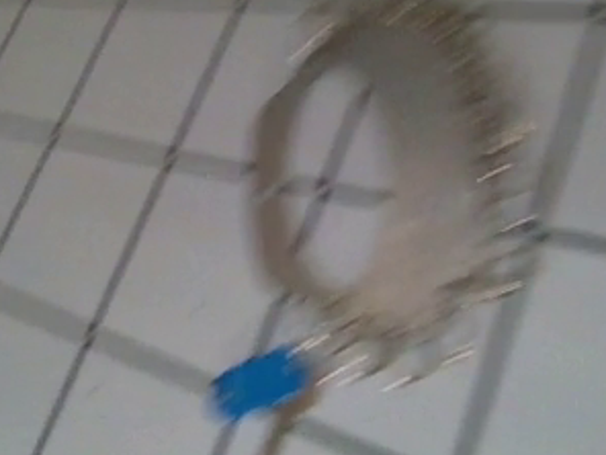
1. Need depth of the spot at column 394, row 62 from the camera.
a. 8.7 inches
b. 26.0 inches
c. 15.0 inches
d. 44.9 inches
c.
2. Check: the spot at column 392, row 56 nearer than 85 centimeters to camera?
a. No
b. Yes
b.
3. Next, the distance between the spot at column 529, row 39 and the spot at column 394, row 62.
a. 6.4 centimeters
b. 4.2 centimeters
a.
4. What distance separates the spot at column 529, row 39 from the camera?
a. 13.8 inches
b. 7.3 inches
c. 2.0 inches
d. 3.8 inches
a.
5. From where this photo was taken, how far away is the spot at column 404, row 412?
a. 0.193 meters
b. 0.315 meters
b.
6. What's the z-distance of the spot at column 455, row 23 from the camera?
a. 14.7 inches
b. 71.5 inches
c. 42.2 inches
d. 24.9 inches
a.
